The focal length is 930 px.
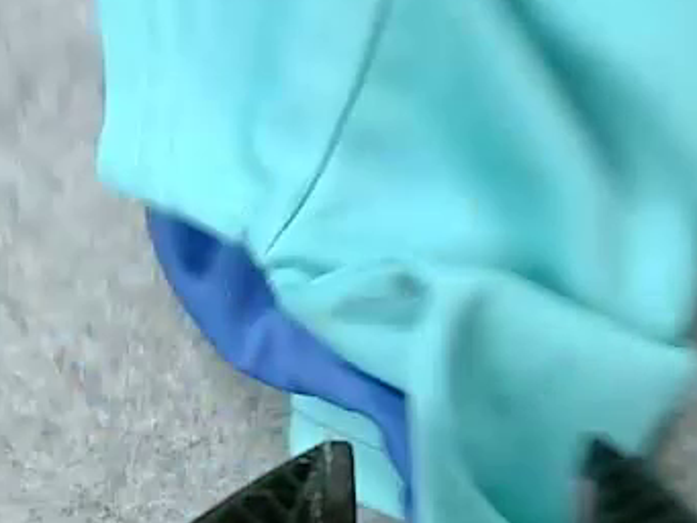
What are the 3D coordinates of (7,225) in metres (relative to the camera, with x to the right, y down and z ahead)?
(-0.080, -0.008, 0.225)

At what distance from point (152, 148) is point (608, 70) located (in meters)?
0.096

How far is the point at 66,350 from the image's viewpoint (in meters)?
0.221

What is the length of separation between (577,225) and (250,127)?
0.230 feet

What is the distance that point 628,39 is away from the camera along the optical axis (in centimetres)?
18.6

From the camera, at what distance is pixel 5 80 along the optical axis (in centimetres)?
22.8

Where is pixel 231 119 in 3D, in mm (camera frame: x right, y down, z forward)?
(-24, -29, 196)

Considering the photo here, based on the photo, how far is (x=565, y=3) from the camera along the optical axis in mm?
187

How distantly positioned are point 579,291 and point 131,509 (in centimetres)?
11.4

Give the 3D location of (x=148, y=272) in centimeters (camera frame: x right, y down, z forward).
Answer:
(-4.7, 0.3, 22.0)

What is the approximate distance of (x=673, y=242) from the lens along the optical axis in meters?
0.193

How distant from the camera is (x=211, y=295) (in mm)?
203

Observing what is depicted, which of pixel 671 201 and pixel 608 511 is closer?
pixel 608 511

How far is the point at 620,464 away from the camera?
121mm

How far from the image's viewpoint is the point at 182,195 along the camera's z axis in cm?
19.7

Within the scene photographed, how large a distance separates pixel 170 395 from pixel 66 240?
0.044 meters

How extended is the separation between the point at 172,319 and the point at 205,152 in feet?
0.143

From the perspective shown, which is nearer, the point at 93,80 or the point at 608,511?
the point at 608,511

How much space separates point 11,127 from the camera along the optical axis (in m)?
0.227

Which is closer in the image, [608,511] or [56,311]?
[608,511]

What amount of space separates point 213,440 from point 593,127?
0.110m
